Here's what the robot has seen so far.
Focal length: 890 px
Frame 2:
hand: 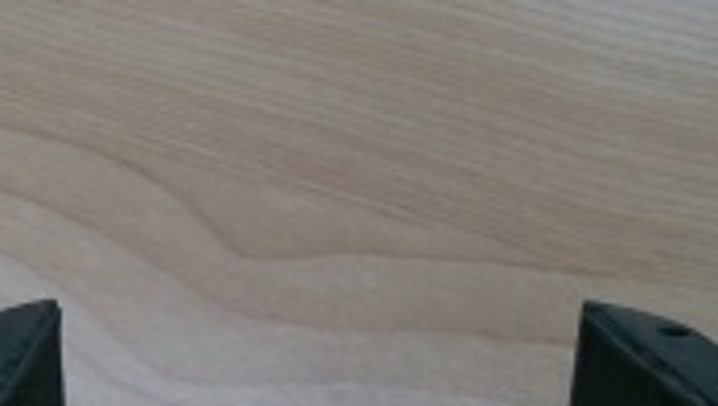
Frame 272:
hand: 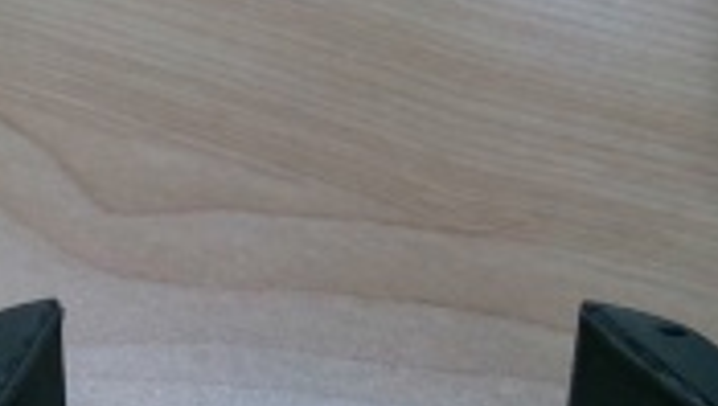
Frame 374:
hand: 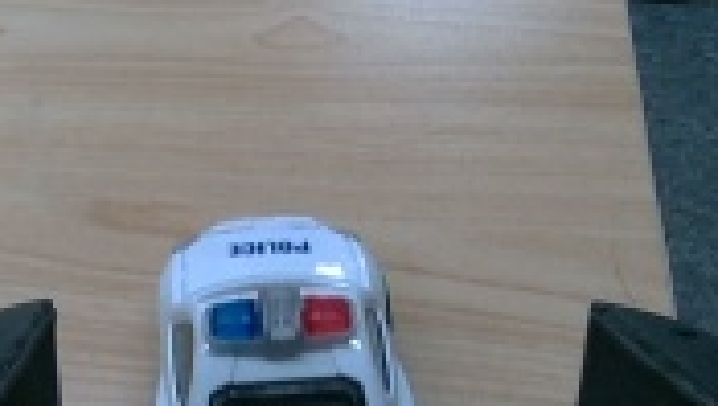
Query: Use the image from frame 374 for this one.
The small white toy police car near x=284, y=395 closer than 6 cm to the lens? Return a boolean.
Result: false
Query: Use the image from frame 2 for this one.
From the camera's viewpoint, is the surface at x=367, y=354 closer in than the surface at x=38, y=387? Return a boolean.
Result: false
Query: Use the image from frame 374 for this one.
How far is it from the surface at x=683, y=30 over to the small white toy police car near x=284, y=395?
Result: 113.9 cm
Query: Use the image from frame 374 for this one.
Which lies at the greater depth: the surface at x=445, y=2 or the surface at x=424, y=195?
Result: the surface at x=445, y=2
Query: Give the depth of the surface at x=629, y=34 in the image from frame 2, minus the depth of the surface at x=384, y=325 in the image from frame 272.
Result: 4.6 cm
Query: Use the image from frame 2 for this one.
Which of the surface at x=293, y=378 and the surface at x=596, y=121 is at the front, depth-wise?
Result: the surface at x=293, y=378
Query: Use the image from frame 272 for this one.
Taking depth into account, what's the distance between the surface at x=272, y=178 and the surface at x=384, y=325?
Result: 3.1 cm
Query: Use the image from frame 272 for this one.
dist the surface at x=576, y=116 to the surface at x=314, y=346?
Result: 6.3 cm
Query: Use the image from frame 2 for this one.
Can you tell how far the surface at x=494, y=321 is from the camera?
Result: 14.3 cm
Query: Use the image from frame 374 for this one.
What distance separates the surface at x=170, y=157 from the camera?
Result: 19.3 cm
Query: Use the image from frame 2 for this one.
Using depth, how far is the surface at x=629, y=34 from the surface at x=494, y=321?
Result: 6.8 cm
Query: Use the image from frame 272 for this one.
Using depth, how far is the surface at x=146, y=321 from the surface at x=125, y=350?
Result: 0.5 cm
